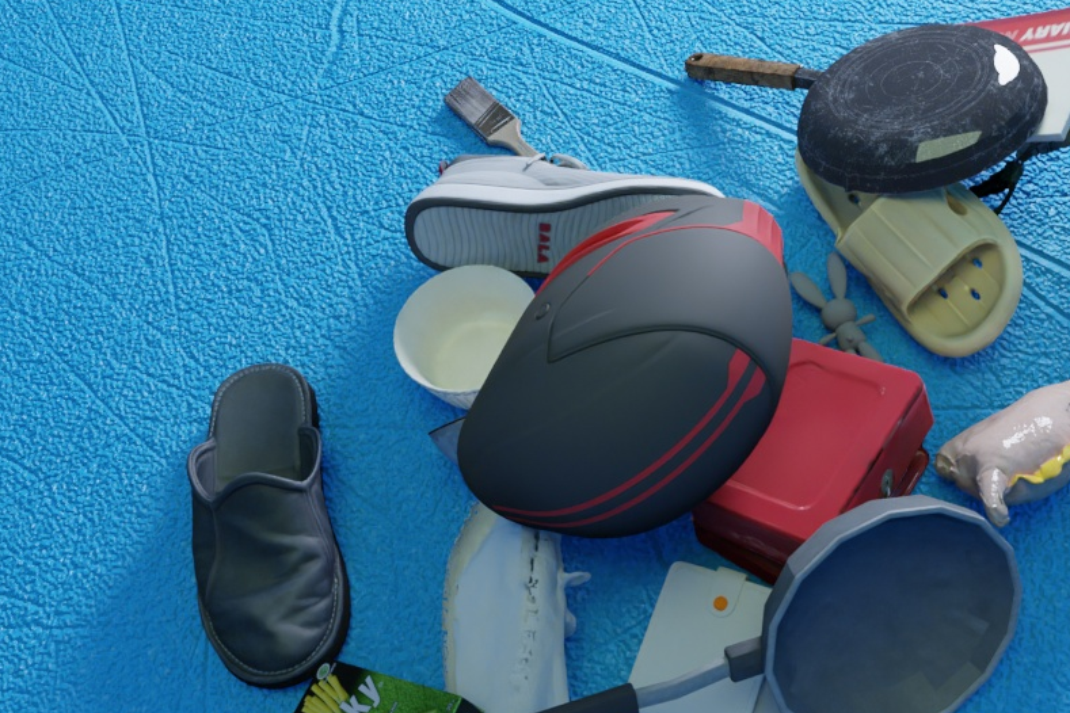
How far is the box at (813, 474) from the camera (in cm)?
87.9
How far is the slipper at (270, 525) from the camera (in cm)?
91.6
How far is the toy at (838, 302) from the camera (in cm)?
98.6
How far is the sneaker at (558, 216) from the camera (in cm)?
104.1
